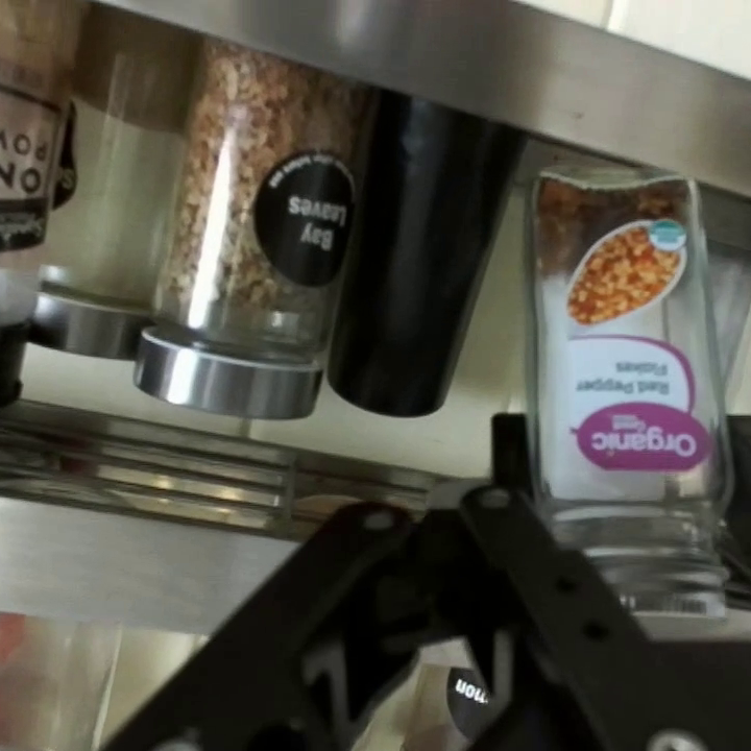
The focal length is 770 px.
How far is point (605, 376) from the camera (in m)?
0.150
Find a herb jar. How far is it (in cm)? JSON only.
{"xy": [263, 220], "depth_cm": 17.2}
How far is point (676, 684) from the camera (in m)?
0.077
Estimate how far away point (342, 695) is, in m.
0.099
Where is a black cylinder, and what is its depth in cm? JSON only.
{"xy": [444, 154], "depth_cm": 18.8}
